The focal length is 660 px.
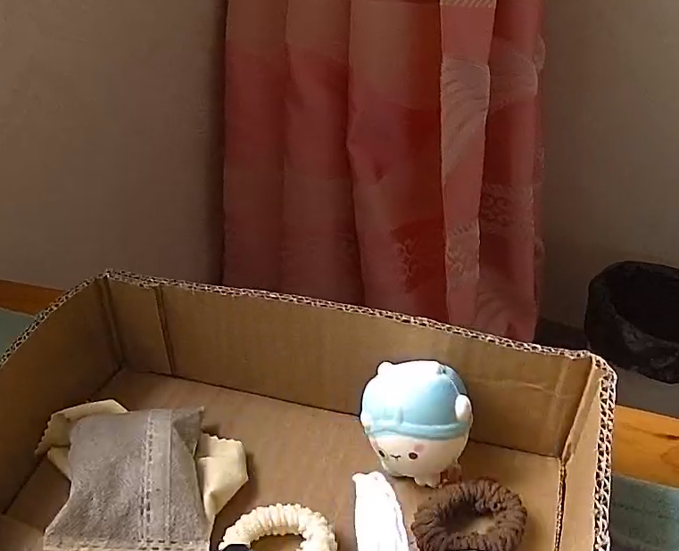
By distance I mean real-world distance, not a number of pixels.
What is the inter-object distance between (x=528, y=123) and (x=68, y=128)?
1.806 feet

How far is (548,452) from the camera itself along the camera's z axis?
297mm

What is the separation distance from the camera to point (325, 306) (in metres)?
0.298

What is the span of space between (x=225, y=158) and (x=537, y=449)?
57.5cm

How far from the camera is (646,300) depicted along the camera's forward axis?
3.394 ft

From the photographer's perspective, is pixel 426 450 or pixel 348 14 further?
pixel 348 14

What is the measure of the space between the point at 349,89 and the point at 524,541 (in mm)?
551

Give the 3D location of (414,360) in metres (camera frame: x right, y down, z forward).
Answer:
(0.033, 0.038, 0.295)

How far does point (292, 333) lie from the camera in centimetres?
30.9

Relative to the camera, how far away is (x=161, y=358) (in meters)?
0.340

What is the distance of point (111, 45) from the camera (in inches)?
22.06

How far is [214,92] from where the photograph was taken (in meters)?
0.747

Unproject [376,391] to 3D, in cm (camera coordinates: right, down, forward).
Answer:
(1.5, 4.8, 27.1)

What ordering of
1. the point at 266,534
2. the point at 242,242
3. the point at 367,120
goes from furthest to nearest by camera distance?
the point at 242,242
the point at 367,120
the point at 266,534

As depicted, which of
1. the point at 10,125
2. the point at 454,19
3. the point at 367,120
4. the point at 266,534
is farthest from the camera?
the point at 367,120

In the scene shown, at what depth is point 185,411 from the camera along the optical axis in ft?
0.991

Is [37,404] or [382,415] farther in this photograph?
[37,404]

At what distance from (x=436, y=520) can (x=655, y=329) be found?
91.5cm

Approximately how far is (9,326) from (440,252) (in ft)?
1.654

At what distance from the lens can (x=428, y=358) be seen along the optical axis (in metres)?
0.292

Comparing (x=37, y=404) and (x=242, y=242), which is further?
(x=242, y=242)

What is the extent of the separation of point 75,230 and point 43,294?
0.152 metres

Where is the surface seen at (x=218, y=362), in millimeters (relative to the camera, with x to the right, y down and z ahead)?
(-62, 42, 331)
